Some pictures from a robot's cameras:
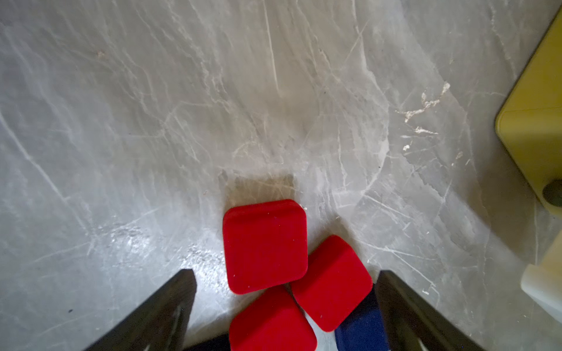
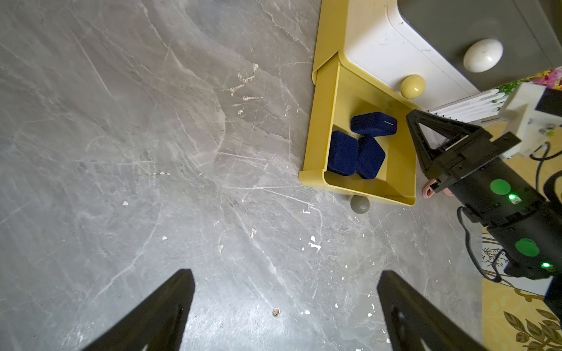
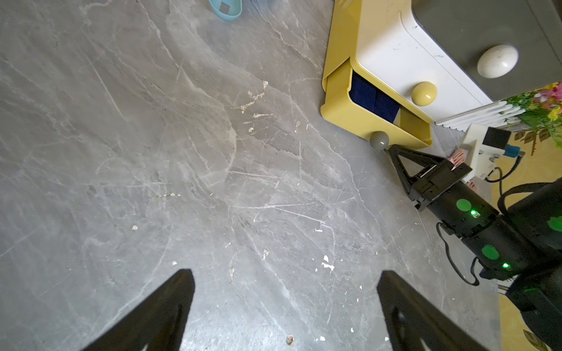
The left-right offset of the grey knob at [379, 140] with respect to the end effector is 156 mm to the right.
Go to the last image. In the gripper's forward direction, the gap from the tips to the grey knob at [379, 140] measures 240 mm.
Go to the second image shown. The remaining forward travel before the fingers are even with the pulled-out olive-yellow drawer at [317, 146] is 192 mm.
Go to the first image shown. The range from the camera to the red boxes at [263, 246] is 135 mm.
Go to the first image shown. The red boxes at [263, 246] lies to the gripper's left.
